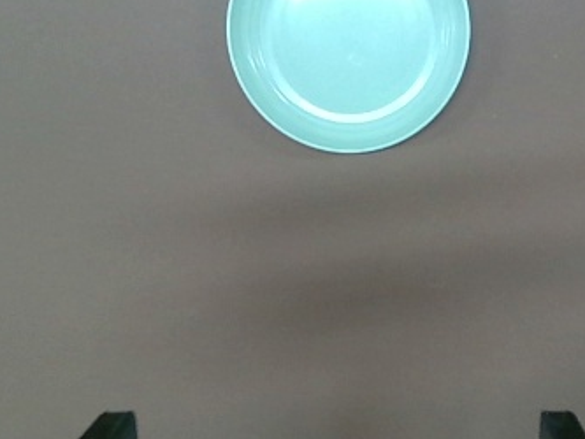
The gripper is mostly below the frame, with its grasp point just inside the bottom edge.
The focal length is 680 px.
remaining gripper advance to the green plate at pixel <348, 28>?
I'd say 0.421 meters.
